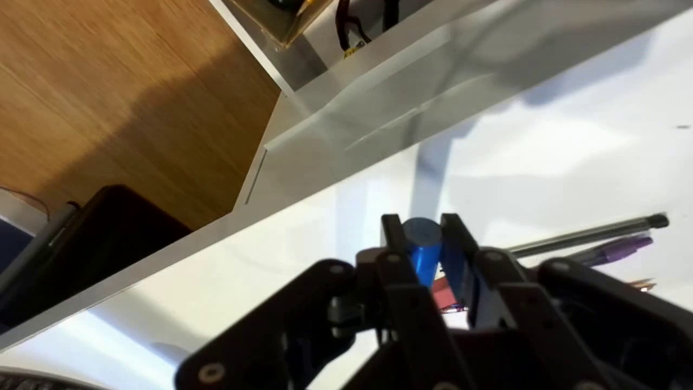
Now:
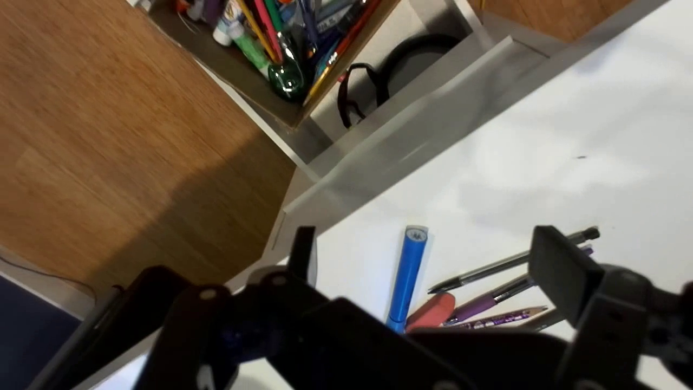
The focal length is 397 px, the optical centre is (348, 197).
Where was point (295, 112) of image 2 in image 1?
[287, 23]
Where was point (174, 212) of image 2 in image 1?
[135, 128]
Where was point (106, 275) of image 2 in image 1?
[60, 190]
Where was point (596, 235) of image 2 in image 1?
[665, 223]
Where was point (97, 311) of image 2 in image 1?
[50, 228]
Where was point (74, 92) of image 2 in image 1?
out of view
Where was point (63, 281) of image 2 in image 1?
[10, 193]
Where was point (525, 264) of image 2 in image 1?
[564, 249]
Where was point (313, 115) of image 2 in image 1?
[307, 30]
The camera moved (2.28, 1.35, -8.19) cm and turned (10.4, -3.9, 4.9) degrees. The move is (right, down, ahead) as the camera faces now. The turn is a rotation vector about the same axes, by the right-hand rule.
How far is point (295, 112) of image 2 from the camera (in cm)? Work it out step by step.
Match in image 1: (287, 23)
Lens distortion: small
Corrected for the turn = (287, 23) rotated by (-10.4, 3.9, -4.9) degrees = (306, 109)
Parallax in x = 306 - 295 = 11 px
Pixels from centre = 306 - 348 = -42 px
Depth = (focal length · move right - pixels from centre · move ahead) / parallax = (397 · 2.28 - (-42) · (-8.19)) / 11 = (905.16 - 343.98) / 11 = 561.18 / 11 = 51.0 cm
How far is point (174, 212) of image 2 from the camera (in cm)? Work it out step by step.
Match in image 1: (135, 128)
Lens distortion: small
Corrected for the turn = (135, 128) rotated by (-10.4, 3.9, -4.9) degrees = (169, 218)
Parallax in y = 218 - 212 = 6 px, too small to triangulate
Estimated depth ≈ 124.2 cm
